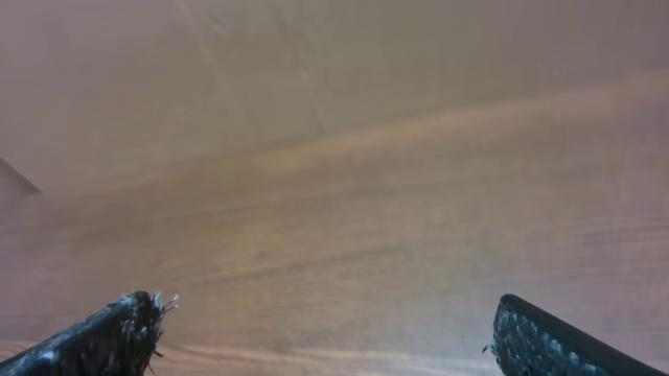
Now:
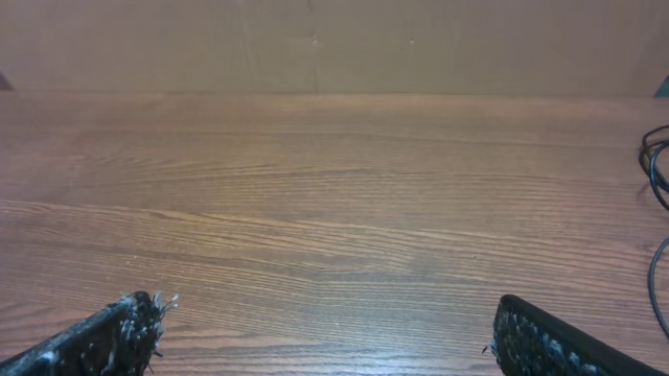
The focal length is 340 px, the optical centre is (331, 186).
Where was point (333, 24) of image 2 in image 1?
[319, 49]
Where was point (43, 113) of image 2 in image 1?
[54, 216]
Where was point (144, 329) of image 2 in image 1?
on the gripper
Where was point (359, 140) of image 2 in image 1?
[377, 196]
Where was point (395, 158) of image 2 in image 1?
[430, 218]
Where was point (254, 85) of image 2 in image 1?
[251, 140]
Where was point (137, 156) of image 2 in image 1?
[124, 260]
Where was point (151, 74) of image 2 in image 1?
[146, 152]
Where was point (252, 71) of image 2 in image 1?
[244, 126]
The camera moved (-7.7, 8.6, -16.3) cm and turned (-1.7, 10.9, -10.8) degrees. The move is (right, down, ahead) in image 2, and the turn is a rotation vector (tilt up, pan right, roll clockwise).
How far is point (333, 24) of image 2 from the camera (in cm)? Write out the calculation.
Match in image 1: (319, 49)
Lens distortion: small
With the camera's turn undone = (319, 49) rotated by (1.7, -10.9, 10.8) degrees = (281, 29)
Parallax in x = 281 − 333 = -52 px
Pixels from centre = 281 − 331 = -50 px
Depth = (focal length × move right − pixels from centre × move ahead) ÷ parallax = (340 × (-7.7) − (-50) × (-16.3)) ÷ (-52) = (-2618 − 815) ÷ (-52) = -3433 ÷ (-52) = 66.0 cm
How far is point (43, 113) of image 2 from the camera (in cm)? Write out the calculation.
Match in image 1: (54, 216)
Lens distortion: small
With the camera's turn undone = (54, 216) rotated by (1.7, -10.9, 10.8) degrees = (-75, 141)
Parallax in x = -75 − 43 = -118 px
Pixels from centre = -75 − 331 = -406 px
Depth = (focal length × move right − pixels from centre × move ahead) ÷ parallax = (340 × (-7.7) − (-406) × (-16.3)) ÷ (-118) = (-2618 − 6617.8) ÷ (-118) = -9235.8 ÷ (-118) = 78.3 cm
